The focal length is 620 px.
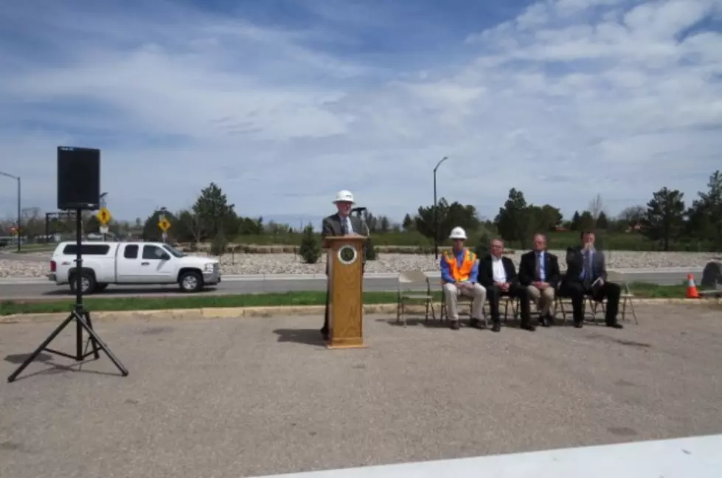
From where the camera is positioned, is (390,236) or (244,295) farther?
(390,236)

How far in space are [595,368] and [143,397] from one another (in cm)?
496

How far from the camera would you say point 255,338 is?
900cm

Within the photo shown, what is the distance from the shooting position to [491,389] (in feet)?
20.2

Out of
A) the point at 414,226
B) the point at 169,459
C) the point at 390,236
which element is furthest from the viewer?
the point at 414,226

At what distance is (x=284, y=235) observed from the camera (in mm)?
59250

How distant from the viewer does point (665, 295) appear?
13.7m

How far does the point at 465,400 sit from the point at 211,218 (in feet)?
149

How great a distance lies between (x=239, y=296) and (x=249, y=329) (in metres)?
3.98

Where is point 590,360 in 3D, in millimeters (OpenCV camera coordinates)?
(2829, 1496, 7617)

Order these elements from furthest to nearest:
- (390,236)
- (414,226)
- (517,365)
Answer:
(414,226)
(390,236)
(517,365)

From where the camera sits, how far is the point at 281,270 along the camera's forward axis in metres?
29.8

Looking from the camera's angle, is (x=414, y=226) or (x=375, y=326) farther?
(x=414, y=226)

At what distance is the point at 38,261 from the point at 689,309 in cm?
3906

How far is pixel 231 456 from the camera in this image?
4.40 meters

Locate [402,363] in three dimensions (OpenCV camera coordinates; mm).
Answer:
(492, 1481, 7359)

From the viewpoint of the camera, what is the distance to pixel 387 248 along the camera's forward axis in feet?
166

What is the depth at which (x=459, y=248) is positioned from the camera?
10.2 m

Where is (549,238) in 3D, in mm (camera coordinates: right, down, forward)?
(18483, -36, 60469)

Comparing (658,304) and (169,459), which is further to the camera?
(658,304)

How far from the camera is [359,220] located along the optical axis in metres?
9.05

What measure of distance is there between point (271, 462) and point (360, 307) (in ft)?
13.4

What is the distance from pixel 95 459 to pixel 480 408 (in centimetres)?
317
